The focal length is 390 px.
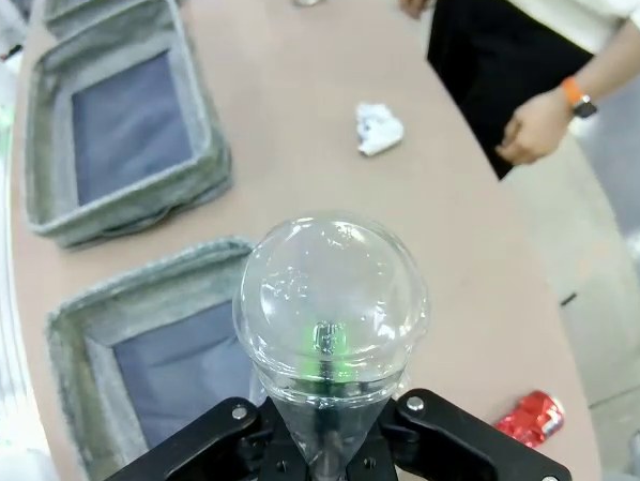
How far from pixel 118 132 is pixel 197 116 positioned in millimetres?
109

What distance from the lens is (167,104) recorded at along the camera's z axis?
44.6 centimetres

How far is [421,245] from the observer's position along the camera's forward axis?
0.398 metres

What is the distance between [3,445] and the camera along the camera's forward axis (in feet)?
1.319

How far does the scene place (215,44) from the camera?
1.590 ft

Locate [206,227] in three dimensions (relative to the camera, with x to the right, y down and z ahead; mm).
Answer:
(-120, -14, 402)

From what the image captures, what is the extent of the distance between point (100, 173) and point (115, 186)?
34 mm

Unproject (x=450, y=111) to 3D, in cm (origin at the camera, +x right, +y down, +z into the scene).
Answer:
(16.0, -15.9, 44.9)

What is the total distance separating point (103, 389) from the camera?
0.335 metres

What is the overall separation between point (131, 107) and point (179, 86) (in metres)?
0.069

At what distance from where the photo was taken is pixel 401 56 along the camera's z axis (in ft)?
1.562

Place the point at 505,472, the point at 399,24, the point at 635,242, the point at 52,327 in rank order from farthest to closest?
the point at 635,242 > the point at 399,24 > the point at 52,327 > the point at 505,472

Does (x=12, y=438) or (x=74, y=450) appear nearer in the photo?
(x=74, y=450)

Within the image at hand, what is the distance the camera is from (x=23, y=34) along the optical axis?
1.707 metres

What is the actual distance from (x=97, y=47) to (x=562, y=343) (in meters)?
0.695

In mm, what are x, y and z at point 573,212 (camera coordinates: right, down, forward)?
(1023, -119, 1356)

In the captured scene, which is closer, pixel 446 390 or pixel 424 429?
pixel 424 429

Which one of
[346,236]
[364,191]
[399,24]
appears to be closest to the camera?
[346,236]

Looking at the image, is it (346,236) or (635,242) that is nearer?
(346,236)

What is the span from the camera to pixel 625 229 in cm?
133.7

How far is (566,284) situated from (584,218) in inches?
12.31

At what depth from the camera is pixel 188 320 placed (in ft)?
1.195

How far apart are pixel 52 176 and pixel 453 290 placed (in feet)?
1.609
